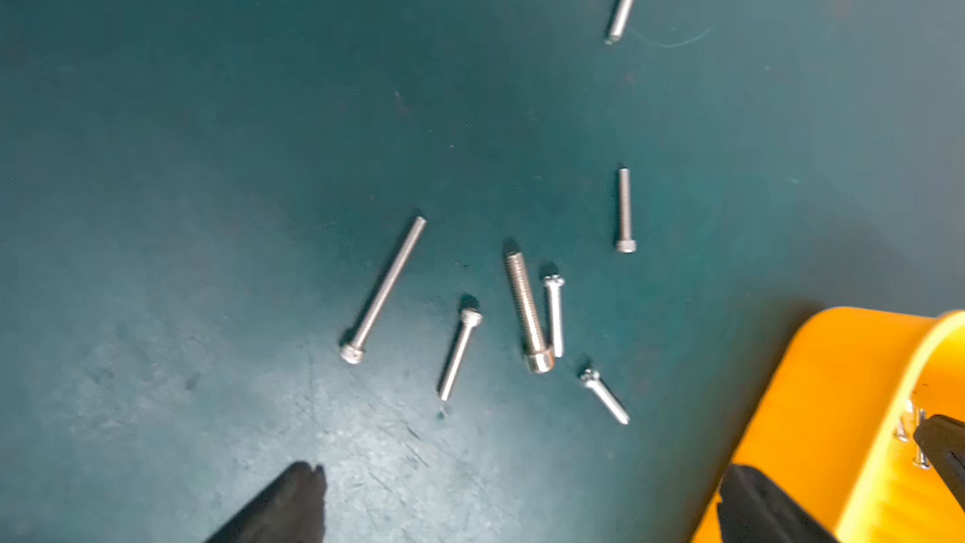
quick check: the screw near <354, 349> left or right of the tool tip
Left!
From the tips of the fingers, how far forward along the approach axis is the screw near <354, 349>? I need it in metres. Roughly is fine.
Around 0.06 m to go.
